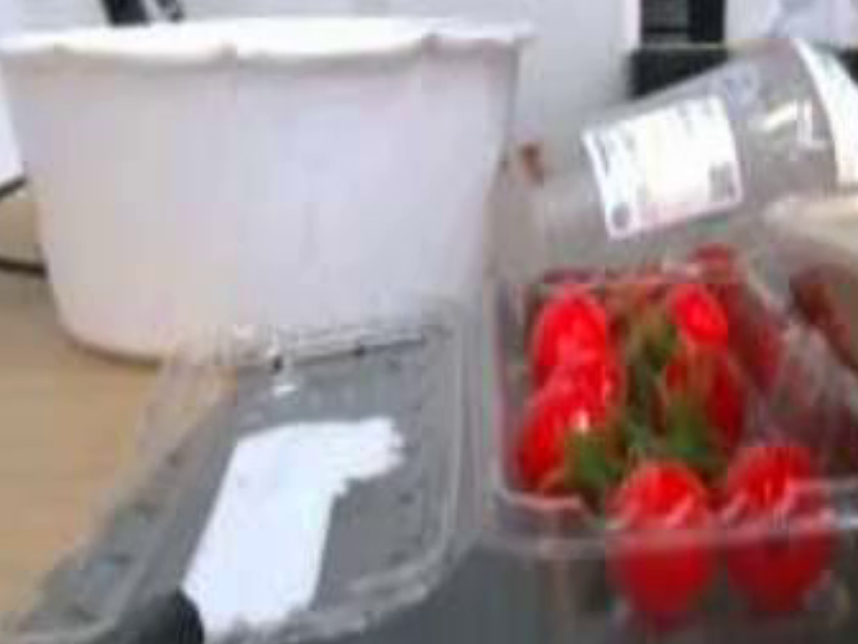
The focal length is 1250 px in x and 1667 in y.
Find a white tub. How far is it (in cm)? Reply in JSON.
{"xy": [277, 177], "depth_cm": 43.4}
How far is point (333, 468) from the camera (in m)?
0.347
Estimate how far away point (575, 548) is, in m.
0.249
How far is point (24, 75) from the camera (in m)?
0.437
